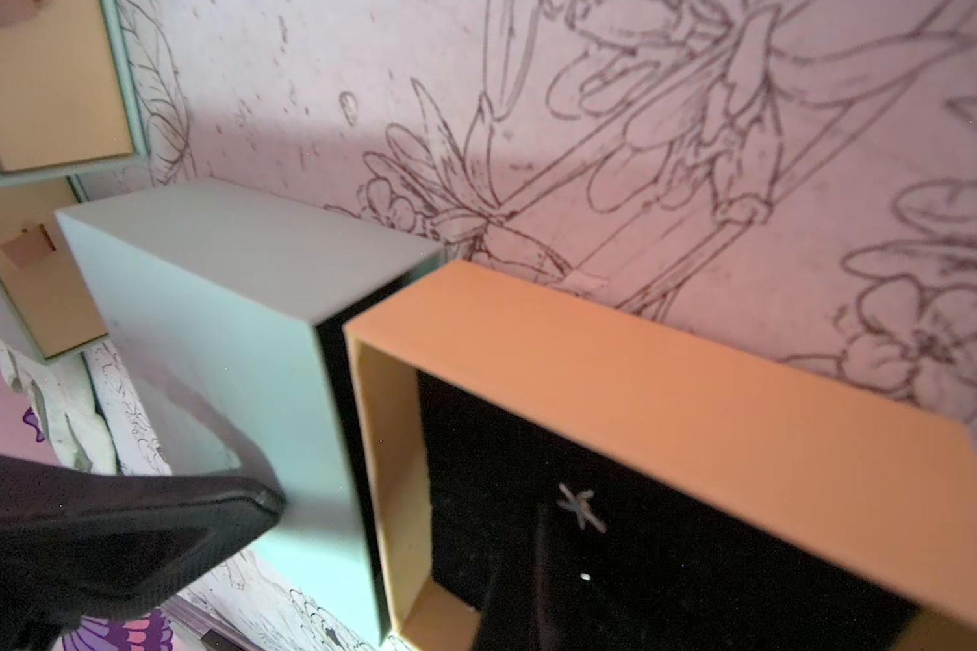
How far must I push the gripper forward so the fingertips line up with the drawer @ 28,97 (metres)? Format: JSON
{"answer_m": 0.06}
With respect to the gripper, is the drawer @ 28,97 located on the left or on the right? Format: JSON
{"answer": "left"}
